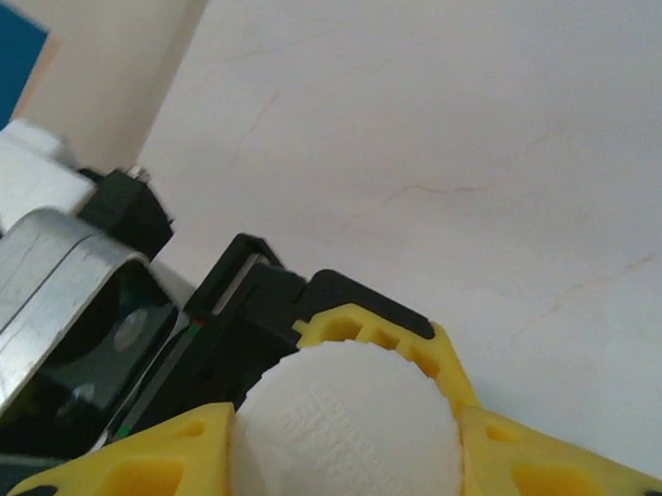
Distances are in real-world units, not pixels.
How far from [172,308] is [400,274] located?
29.7 cm

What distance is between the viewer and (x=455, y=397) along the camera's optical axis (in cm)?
12.9

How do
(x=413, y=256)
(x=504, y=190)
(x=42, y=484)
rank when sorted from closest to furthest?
(x=42, y=484)
(x=504, y=190)
(x=413, y=256)

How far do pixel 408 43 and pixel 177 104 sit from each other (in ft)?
1.075

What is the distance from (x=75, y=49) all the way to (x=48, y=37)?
3.4 centimetres

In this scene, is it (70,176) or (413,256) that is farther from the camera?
(413,256)

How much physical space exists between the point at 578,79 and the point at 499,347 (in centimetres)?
21.0

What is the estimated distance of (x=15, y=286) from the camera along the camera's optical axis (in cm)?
8.7

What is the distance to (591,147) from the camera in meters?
0.350

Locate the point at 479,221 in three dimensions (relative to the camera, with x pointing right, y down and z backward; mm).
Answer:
(114, -20, -379)

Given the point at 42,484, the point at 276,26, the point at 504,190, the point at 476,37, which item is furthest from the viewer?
the point at 276,26

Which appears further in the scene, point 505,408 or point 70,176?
point 505,408

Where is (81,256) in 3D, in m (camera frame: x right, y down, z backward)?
(-0.045, 0.002, -0.090)

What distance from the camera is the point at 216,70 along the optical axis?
624mm

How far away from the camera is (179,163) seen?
0.610m

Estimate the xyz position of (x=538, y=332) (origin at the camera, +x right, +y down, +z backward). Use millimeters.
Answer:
(142, 58, -332)

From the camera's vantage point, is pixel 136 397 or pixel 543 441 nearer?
pixel 543 441

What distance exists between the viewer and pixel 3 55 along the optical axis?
582 millimetres

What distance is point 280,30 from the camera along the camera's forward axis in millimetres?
579

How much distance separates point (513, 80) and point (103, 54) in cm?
54.1

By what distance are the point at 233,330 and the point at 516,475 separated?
0.324 ft

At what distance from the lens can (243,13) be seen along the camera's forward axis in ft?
2.069

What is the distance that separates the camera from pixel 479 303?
360 mm
